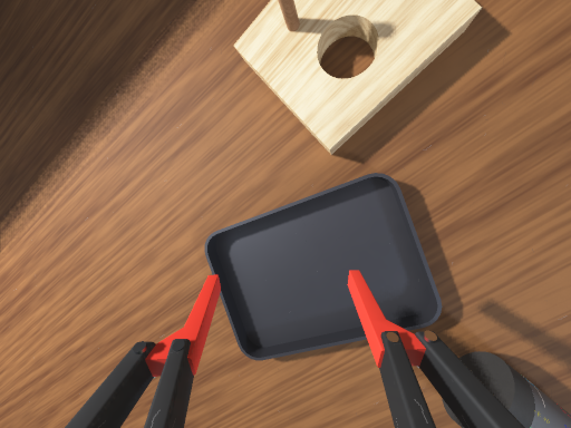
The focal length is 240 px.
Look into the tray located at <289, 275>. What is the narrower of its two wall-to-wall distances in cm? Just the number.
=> 12.7
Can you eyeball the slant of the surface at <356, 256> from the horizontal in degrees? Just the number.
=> 0
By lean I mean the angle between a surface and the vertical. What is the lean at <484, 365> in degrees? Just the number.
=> 0
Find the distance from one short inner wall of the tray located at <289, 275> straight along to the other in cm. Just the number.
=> 18.1
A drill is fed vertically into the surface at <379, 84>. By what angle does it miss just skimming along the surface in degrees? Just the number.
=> 90
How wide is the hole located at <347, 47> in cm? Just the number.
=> 4.6
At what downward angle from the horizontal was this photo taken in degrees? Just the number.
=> 76
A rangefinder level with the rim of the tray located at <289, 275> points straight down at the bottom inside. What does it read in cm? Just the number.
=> 1.6
